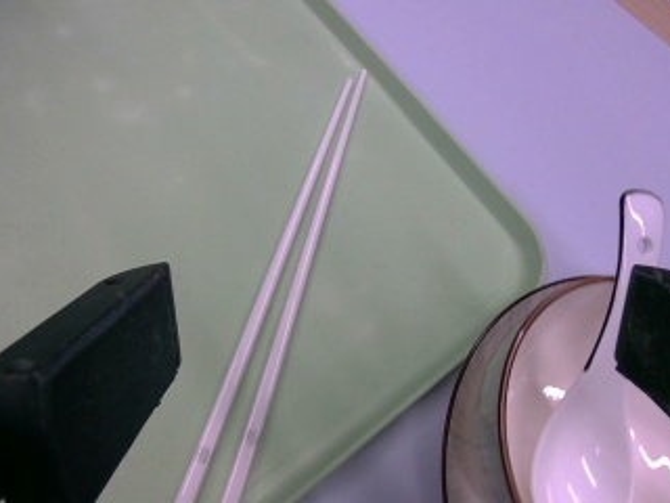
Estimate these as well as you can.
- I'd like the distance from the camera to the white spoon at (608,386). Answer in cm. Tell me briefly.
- Looks like 16.7 cm.
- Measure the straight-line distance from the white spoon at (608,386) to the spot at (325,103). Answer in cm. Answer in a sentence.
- It's about 20.2 cm.
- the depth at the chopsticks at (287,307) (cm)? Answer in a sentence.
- It's roughly 21.2 cm from the lens.
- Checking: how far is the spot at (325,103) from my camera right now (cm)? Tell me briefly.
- About 26.6 cm.
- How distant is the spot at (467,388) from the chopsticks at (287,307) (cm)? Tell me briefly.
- Straight line: 8.7 cm.
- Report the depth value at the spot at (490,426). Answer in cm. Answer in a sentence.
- It's roughly 14.3 cm from the lens.
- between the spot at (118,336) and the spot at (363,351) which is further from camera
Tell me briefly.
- The spot at (363,351).
